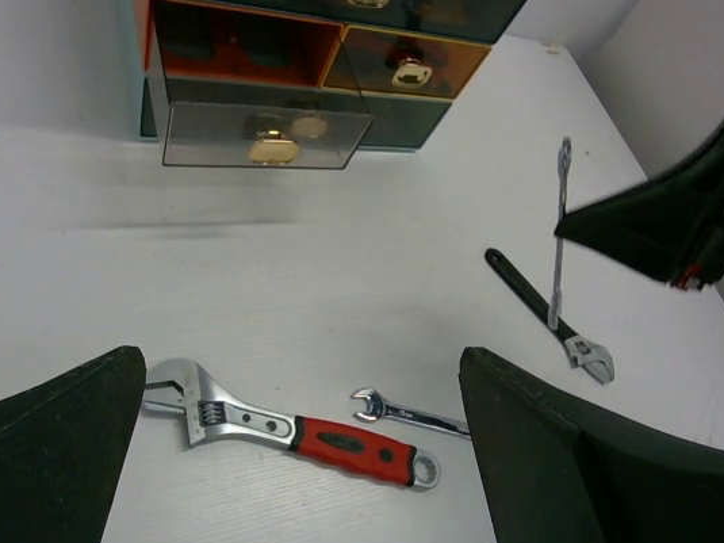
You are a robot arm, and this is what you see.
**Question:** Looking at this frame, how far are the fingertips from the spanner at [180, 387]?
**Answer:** 0.273 metres

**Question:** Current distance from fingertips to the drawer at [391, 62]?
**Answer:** 0.428 metres

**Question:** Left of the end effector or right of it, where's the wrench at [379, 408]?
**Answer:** right

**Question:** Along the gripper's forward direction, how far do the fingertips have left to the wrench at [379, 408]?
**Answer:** 0.136 metres

